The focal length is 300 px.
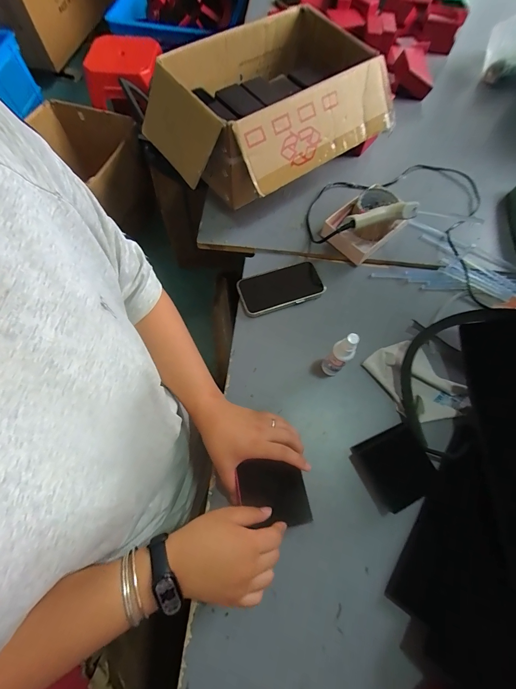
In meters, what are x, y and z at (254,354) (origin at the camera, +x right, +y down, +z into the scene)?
(-0.005, 0.017, 0.503)

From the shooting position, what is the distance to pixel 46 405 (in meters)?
0.21

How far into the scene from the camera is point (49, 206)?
0.744 feet

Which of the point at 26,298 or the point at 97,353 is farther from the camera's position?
the point at 97,353

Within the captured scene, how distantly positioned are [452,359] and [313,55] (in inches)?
27.38

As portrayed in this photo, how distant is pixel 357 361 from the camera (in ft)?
1.62

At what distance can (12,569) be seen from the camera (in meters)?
0.17

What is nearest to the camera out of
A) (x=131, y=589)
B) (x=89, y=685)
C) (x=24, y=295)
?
(x=24, y=295)

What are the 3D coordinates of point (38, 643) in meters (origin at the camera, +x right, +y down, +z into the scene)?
(-0.187, 0.255, 0.256)

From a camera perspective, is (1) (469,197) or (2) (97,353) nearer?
(2) (97,353)

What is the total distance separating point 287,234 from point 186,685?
26.39 inches

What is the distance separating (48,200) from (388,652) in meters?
0.58

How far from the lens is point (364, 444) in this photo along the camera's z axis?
441 mm

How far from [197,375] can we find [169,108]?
18.68 inches

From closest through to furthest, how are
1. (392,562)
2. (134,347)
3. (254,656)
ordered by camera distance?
(134,347)
(254,656)
(392,562)

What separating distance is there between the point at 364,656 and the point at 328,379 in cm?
33.6

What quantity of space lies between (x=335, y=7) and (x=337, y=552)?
128.1 cm

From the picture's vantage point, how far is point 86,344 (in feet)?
0.72

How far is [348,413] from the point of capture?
0.47 m

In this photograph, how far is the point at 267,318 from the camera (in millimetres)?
521

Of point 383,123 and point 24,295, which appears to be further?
point 383,123

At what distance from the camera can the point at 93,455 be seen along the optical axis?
0.22m

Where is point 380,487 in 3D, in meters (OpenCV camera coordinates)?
(0.169, 0.197, 0.414)
